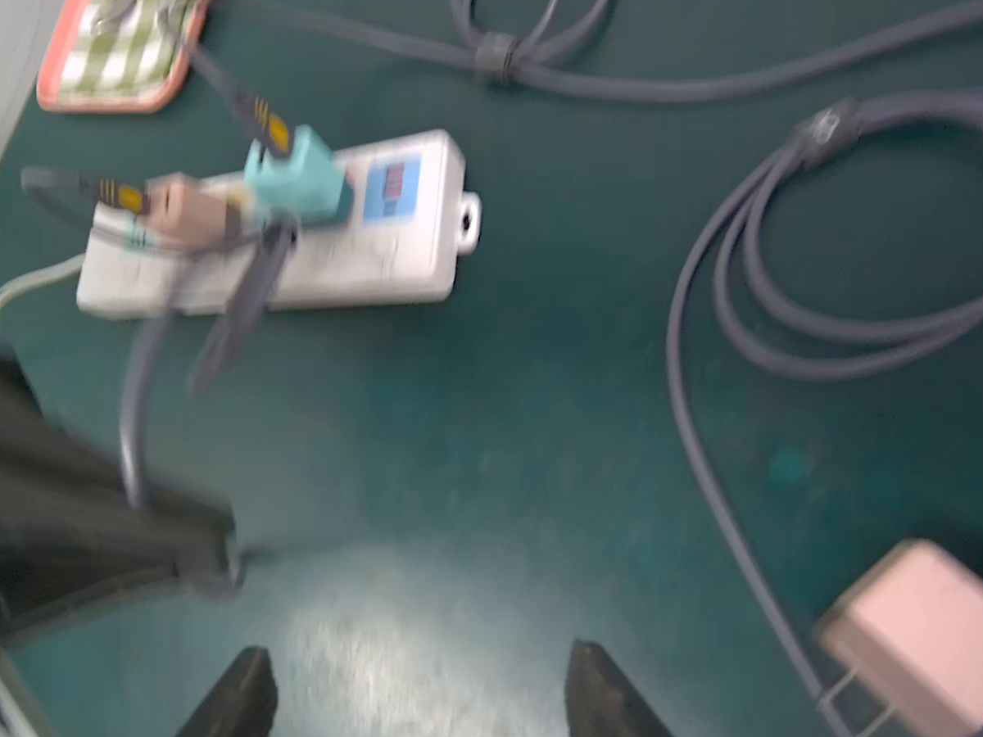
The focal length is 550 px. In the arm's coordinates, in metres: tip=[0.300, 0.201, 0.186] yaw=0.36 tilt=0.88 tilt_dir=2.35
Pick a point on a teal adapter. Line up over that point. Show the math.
Teal adapter: at (299, 178)
Where the gripper would land: (587, 610)
Offset right in the picture ~ -0.112 m
Offset up in the picture ~ 0.192 m
Picture right, in the arm's axes = (cos(yaw), sin(yaw)) = (cos(0.36), sin(0.36)) = (0.936, 0.352)
Picture up, in the arm's axes = (-sin(yaw), cos(yaw)) = (-0.352, 0.936)
Move = offset right * picture right + offset up * picture up = -0.112 * (0.936, 0.352) + 0.192 * (-0.352, 0.936) = (-0.172, 0.140) m
Target = tip + move = (0.300, 0.201) + (-0.172, 0.140) = (0.128, 0.341) m
Distance to move = sqrt((-0.172)**2 + 0.140**2) = 0.222 m
Already lined up (within 0.02 m)? 0.222 >= 0.02, so no
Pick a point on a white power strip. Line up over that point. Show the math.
White power strip: at (367, 259)
Where the gripper would land: (587, 610)
Offset right in the picture ~ -0.098 m
Offset up in the picture ~ 0.167 m
Picture right, in the arm's axes = (cos(yaw), sin(yaw)) = (cos(0.36), sin(0.36)) = (0.936, 0.352)
Picture up, in the arm's axes = (-sin(yaw), cos(yaw)) = (-0.352, 0.936)
Move = offset right * picture right + offset up * picture up = -0.098 * (0.936, 0.352) + 0.167 * (-0.352, 0.936) = (-0.151, 0.122) m
Target = tip + move = (0.300, 0.201) + (-0.151, 0.122) = (0.149, 0.323) m
Distance to move = sqrt((-0.151)**2 + 0.122**2) = 0.194 m
Already lined up (within 0.02 m)? 0.194 >= 0.02, so no
